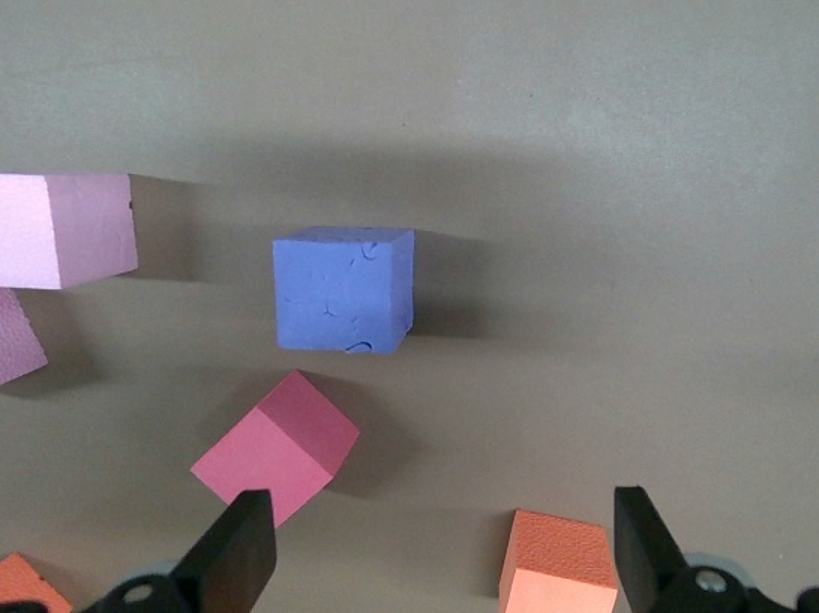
Which half of the photo would you search to find the orange block @ column 560, row 585, left or right? right
In a mirror-image copy of this picture, where would the red block @ column 278, row 448 be relative to the orange block @ column 560, row 585: left or right? right
To get farther from the red block @ column 278, row 448, which way should the gripper slide sideways in the camera's view, left or right? right
Would you disagree or agree that, from the camera's view, the purple block @ column 342, row 291 is not on the gripper's right? agree
